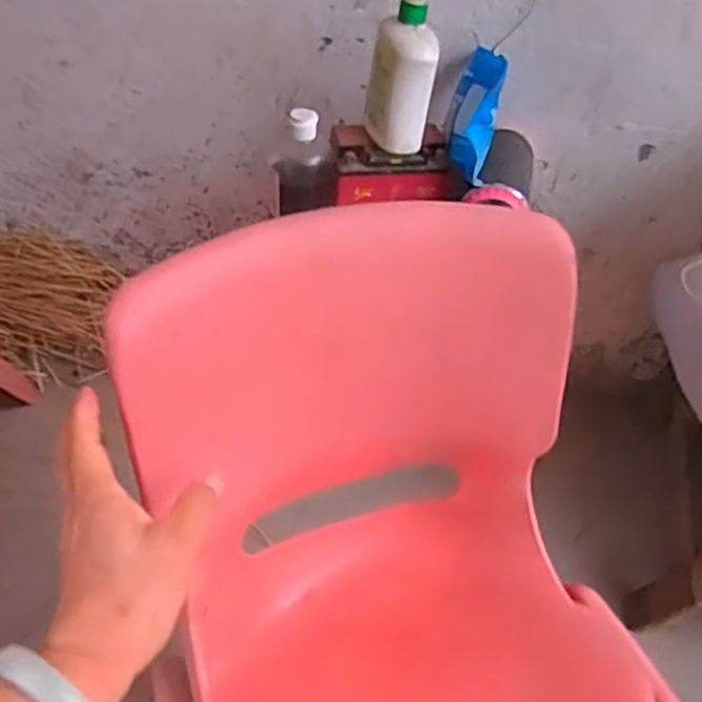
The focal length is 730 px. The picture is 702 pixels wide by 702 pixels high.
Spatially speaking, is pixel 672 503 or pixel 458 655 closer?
pixel 458 655

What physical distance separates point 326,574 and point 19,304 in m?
0.736

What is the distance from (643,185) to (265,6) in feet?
1.711

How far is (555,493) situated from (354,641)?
22.47 inches

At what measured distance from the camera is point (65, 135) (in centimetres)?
110.4

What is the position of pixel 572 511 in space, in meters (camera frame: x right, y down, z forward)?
(0.302, 0.219, 1.003)

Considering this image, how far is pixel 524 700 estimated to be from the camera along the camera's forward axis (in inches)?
20.33

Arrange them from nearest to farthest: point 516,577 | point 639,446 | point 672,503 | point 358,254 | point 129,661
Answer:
point 129,661, point 358,254, point 516,577, point 672,503, point 639,446

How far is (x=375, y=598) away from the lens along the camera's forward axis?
1.824 ft

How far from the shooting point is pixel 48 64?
102.8 centimetres

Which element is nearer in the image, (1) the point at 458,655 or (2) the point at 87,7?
(1) the point at 458,655

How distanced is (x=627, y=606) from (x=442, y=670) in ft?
1.542

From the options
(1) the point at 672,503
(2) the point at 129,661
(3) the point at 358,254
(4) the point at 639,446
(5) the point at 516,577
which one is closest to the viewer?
(2) the point at 129,661

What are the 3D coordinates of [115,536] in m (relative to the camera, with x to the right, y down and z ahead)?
(-0.119, 0.094, 0.372)

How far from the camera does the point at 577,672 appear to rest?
52.9 cm

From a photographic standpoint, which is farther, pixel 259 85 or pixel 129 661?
pixel 259 85

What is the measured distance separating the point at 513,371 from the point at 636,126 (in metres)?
0.496

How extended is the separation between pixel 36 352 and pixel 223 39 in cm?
53.0

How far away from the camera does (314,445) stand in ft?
1.796

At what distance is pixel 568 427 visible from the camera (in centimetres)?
110.7

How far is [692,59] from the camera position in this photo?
2.672 ft

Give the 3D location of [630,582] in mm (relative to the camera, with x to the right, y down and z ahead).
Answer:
(345, 287, 908)

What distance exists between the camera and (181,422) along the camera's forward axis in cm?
47.2
